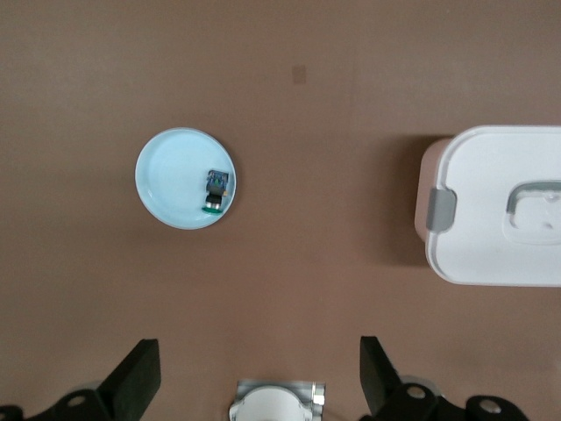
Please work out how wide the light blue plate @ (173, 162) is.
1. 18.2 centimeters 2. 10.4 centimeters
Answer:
1
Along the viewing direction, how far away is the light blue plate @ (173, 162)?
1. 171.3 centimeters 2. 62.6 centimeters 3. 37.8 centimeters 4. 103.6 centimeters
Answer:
2
